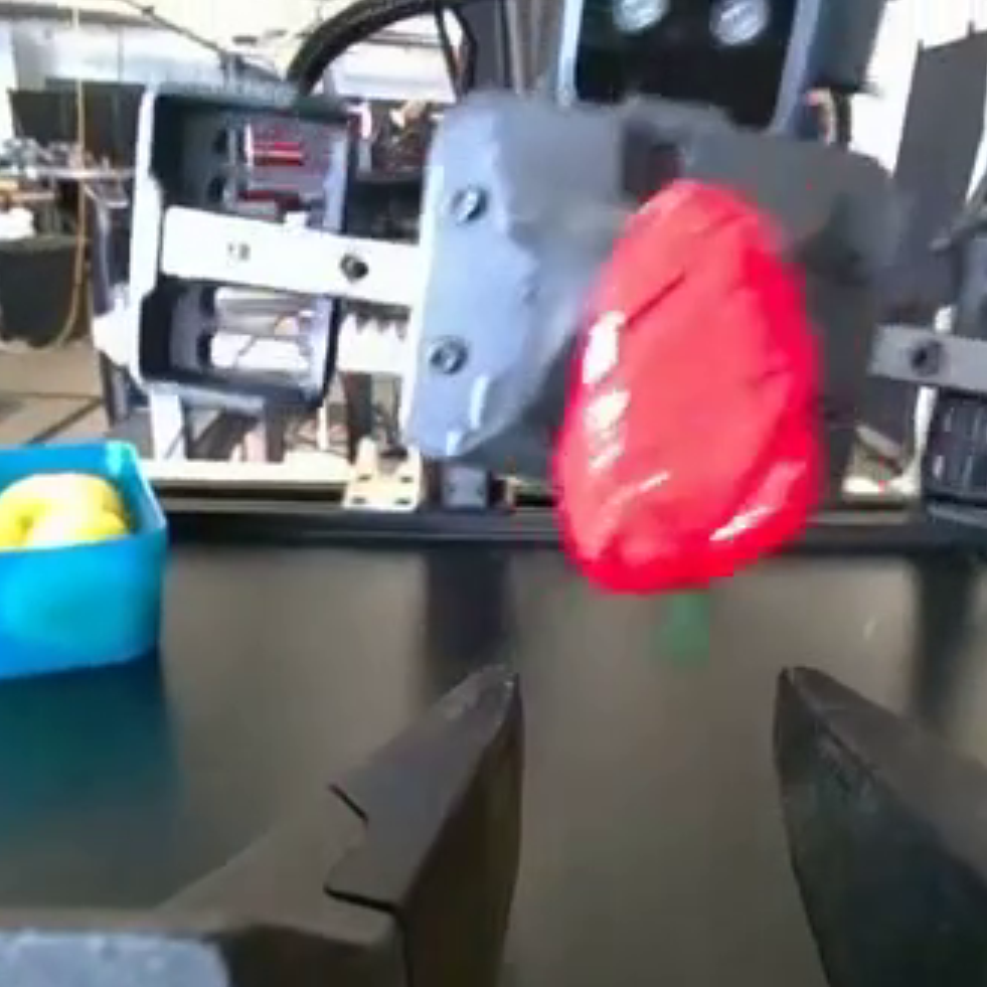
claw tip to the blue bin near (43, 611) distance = 40.6 cm
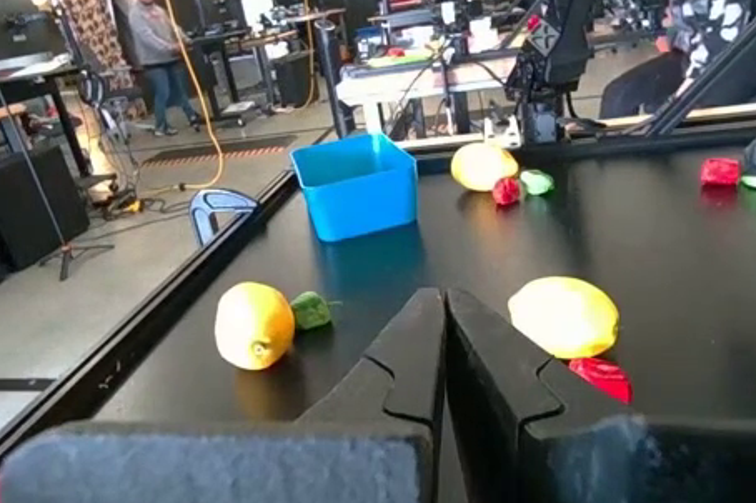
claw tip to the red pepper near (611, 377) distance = 21.8 cm
